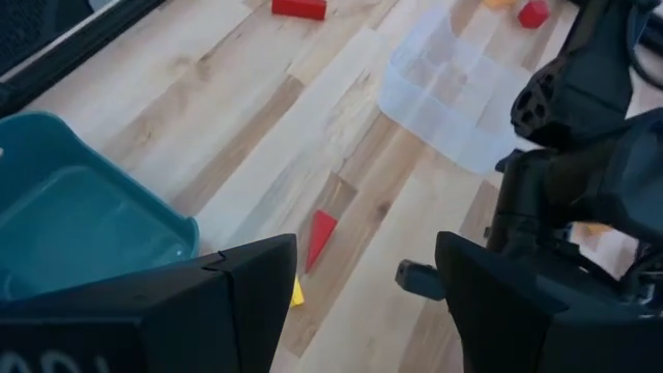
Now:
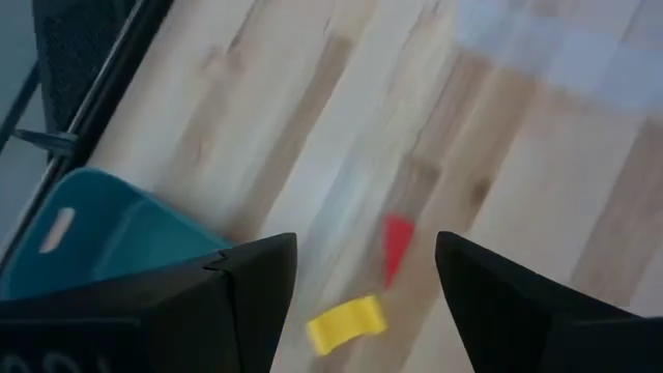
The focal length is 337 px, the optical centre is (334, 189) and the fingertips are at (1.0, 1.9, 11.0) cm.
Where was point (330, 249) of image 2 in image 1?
[263, 234]
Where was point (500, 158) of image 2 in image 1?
[398, 190]
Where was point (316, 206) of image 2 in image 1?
[255, 199]
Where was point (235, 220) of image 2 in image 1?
[176, 198]
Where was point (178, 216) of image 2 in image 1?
[132, 177]
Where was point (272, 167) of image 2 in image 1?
[221, 161]
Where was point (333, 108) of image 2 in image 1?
[279, 129]
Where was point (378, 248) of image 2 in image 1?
[305, 237]
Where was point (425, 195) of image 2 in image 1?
[344, 205]
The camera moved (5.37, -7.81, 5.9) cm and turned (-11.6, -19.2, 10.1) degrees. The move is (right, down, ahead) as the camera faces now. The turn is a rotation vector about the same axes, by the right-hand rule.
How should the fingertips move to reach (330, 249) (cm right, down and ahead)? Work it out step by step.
Match in image 1: (263, 234)
Lens distortion: small
With the camera's turn undone = (263, 234) rotated by (11.6, 19.2, -10.1) degrees = (380, 167)
Parallax in y = 167 - 249 = -82 px
Pixels from centre = 167 - 189 = -22 px
Depth = (focal length × move down - pixels from centre × move ahead) / parallax = (337 × (-7.81) - (-22) × 5.9) / (-82) = (-2631.97 - (-129.8)) / (-82) = -2502.17 / (-82) = 30.5 cm
Right of the camera = (x - centre x) × depth / focal length = (330 - 334) × 30.5 / 337 = -0.4 cm
Down from the camera = (y - centre y) × depth / focal length = (249 - 189) × 30.5 / 337 = 5.4 cm
Offset = (right, down, depth) - fingertips = (-0.4, 5.4, 30.5) - (1.0, 1.9, 11.0) = (-1.4, 3.5, 19.5) cm
Is that point where the fingertips would close? no
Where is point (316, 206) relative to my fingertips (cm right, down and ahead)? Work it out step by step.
Match in image 1: (255, 199)
Lens distortion: small
With the camera's turn undone = (255, 199) rotated by (11.6, 19.2, -10.1) degrees = (366, 134)
Parallax in y = 134 - 206 = -72 px
Pixels from centre = 134 - 189 = -55 px
Depth = (focal length × move down - pixels from centre × move ahead) / parallax = (337 × (-7.81) - (-55) × 5.9) / (-72) = (-2631.97 - (-324.5)) / (-72) = -2307.47 / (-72) = 32.0 cm
Right of the camera = (x - centre x) × depth / focal length = (316 - 334) × 32.0 / 337 = -1.7 cm
Down from the camera = (y - centre y) × depth / focal length = (206 - 189) × 32.0 / 337 = 1.6 cm
Offset = (right, down, depth) - fingertips = (-1.7, 1.6, 32.0) - (1.0, 1.9, 11.0) = (-2.7, -0.3, 21.0) cm
Is that point where the fingertips would close? no
